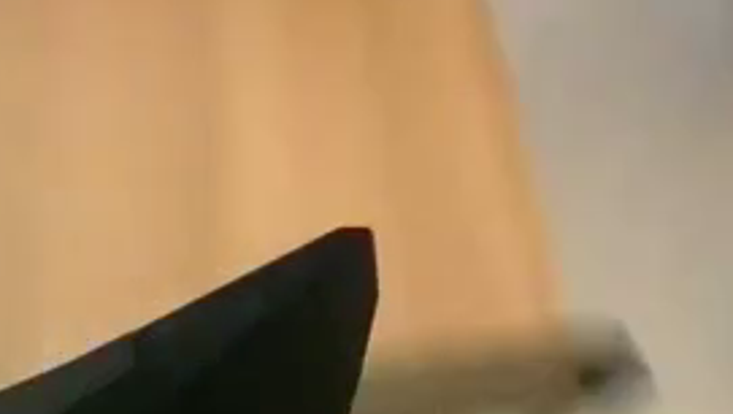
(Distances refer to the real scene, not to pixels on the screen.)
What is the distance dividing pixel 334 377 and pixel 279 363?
0.01 m

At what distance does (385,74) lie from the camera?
289 millimetres

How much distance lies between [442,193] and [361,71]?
1.97 inches

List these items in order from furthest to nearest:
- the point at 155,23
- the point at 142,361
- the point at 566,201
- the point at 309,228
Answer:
the point at 566,201
the point at 155,23
the point at 309,228
the point at 142,361

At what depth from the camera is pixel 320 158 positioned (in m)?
0.27

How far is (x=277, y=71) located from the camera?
0.28m

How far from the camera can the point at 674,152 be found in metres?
0.47

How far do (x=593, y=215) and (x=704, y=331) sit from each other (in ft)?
0.27

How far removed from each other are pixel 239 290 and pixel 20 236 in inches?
6.77

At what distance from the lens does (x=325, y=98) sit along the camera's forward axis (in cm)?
28.2

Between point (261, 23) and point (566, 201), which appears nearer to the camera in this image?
point (261, 23)

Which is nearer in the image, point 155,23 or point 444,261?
point 444,261

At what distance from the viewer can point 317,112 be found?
0.916 ft

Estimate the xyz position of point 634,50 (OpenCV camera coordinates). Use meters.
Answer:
(0.160, -0.094, 0.505)

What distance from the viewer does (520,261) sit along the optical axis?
0.863 feet

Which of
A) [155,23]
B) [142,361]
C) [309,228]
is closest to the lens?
[142,361]

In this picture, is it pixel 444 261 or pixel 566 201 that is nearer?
pixel 444 261

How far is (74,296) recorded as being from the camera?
0.24m

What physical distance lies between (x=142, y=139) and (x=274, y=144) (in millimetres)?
36

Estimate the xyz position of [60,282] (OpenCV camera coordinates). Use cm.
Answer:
(-7.4, 1.8, 24.5)

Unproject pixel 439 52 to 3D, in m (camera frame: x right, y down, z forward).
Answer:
(0.025, -0.052, 0.297)

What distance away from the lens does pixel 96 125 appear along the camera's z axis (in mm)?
268
